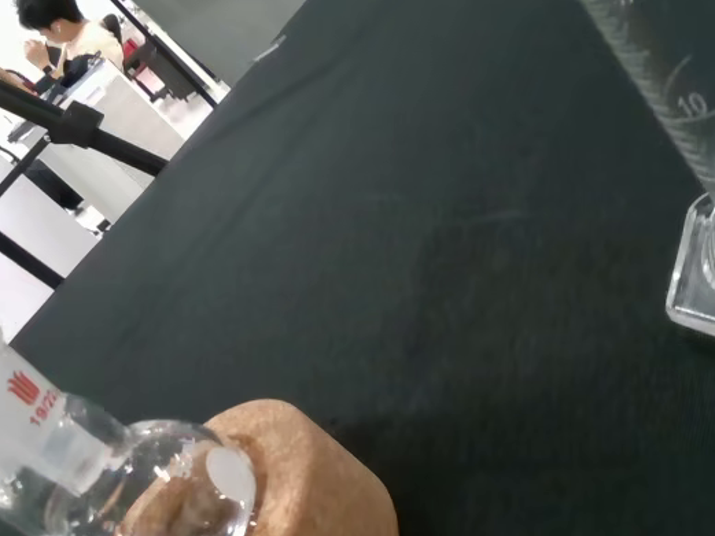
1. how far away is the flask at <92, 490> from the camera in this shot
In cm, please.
16.3 cm.
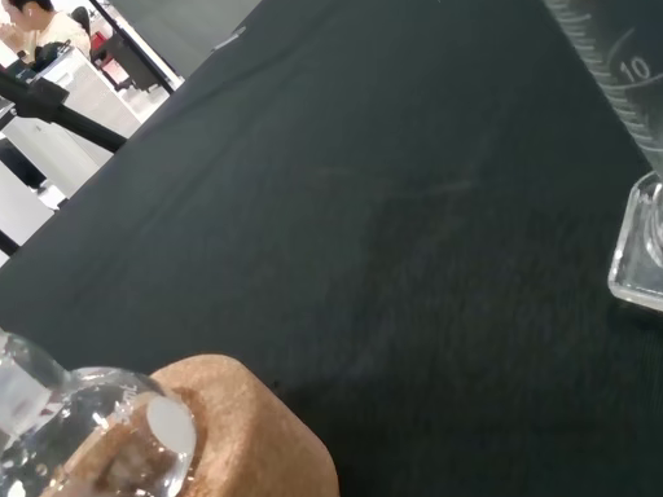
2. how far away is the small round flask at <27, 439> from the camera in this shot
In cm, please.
14.8 cm.
